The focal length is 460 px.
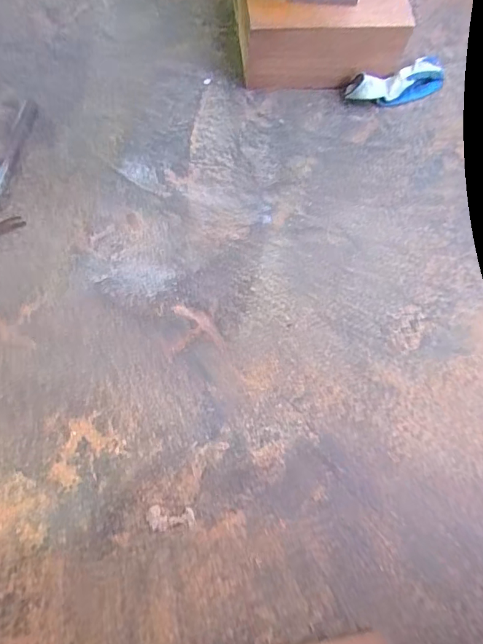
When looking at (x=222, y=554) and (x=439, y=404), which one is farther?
(x=439, y=404)

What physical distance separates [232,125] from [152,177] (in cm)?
17.1

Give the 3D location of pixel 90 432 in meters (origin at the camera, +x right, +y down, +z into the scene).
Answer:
(-0.203, 0.148, 0.612)

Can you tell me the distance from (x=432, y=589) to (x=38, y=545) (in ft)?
1.594

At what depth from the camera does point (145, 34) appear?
2.942 ft

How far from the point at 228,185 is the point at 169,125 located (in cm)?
16.4

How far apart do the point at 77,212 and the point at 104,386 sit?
29.4 centimetres

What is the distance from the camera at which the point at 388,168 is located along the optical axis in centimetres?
78.4

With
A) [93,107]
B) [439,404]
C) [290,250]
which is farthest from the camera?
[93,107]

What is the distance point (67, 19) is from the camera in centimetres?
88.8

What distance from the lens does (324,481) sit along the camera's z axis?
59.8 centimetres

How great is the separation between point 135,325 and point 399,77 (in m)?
0.635

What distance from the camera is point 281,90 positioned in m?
0.825

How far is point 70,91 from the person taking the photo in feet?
2.688

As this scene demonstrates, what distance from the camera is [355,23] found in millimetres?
738

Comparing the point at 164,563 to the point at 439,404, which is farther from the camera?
the point at 439,404

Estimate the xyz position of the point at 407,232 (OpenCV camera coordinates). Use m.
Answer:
(0.270, -0.146, 0.744)

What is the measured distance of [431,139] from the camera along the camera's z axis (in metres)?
0.812

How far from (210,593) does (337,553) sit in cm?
16.2

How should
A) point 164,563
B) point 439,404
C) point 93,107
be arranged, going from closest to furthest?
point 164,563 < point 439,404 < point 93,107

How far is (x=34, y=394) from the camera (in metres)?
0.630

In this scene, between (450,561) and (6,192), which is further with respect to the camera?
(6,192)

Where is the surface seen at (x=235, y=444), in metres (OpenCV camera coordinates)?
(-0.009, 0.164, 0.610)
